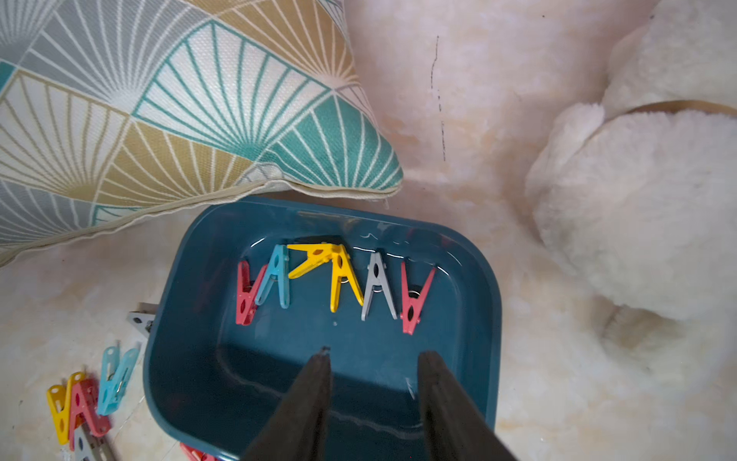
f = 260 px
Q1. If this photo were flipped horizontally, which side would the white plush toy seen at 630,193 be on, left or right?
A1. Left

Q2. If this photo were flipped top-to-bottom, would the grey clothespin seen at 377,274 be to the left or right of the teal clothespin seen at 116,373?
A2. Right

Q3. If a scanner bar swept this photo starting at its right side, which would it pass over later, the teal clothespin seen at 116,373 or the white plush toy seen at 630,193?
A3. The teal clothespin

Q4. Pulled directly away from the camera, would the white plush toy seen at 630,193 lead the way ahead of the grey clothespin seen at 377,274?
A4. No

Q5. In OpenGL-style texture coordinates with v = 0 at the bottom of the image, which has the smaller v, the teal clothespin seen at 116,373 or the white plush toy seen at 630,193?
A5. The teal clothespin

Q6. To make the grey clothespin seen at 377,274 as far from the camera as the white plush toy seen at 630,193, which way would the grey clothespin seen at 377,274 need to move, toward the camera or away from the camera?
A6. Toward the camera

